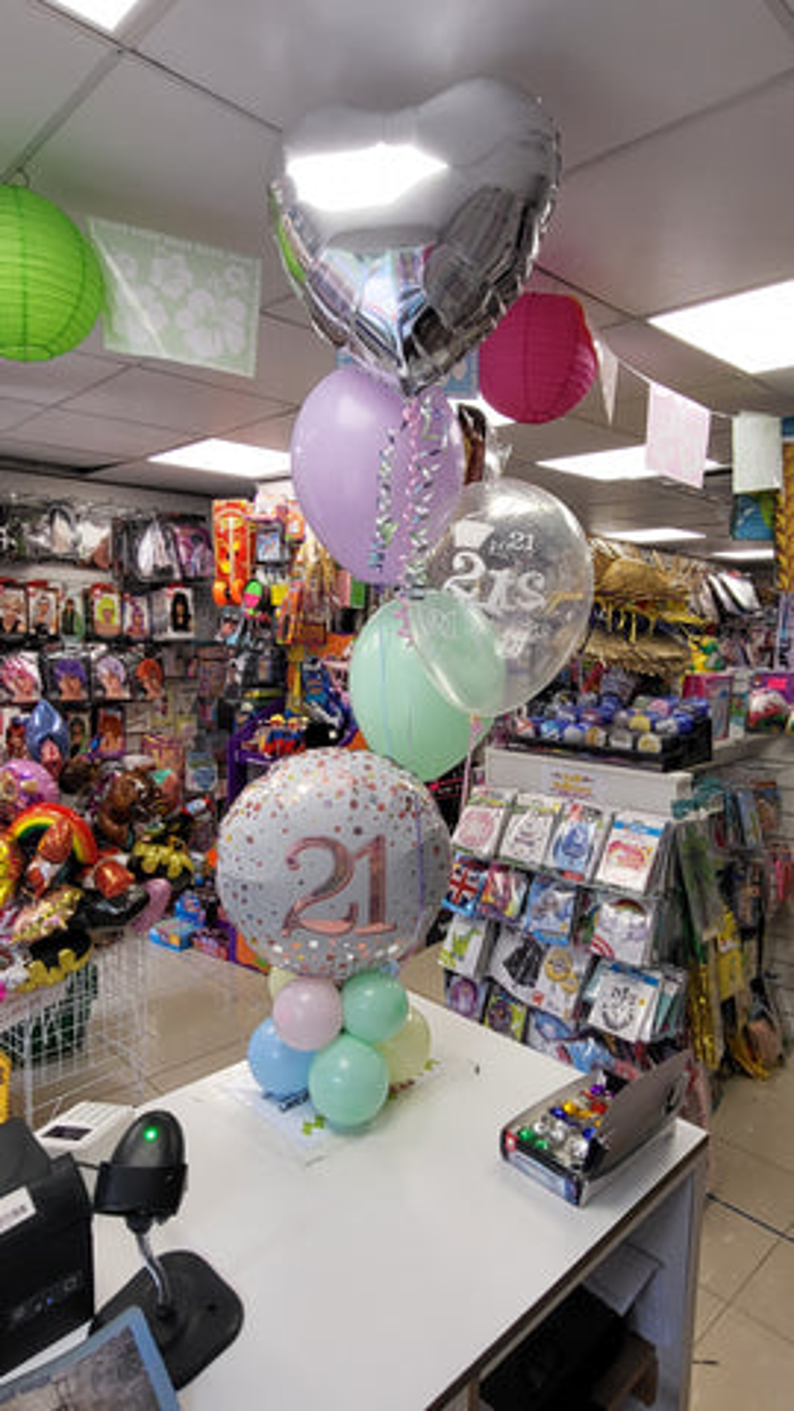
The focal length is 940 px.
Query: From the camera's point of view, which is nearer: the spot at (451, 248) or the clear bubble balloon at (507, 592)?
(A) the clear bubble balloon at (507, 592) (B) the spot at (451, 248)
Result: B
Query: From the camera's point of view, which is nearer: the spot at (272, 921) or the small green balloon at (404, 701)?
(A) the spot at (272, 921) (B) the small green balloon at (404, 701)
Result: A
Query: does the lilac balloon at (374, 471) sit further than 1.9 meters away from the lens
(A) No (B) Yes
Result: A
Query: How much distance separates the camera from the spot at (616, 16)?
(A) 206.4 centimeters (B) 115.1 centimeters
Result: B
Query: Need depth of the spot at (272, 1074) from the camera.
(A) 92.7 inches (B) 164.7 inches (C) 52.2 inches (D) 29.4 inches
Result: C
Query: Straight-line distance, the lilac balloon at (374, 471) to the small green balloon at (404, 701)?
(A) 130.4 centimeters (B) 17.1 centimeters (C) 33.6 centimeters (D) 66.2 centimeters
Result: C
